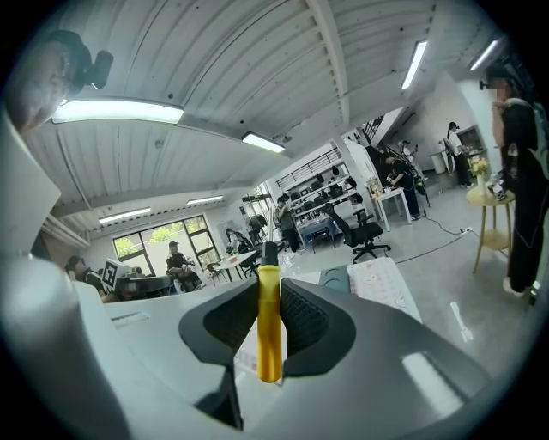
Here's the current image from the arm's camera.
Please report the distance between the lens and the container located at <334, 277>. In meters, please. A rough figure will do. 0.6
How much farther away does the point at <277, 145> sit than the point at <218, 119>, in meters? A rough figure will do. 0.8
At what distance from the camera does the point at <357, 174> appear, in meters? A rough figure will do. 2.9
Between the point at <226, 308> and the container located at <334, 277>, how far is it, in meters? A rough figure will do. 0.7
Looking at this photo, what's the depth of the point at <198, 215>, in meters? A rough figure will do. 4.8
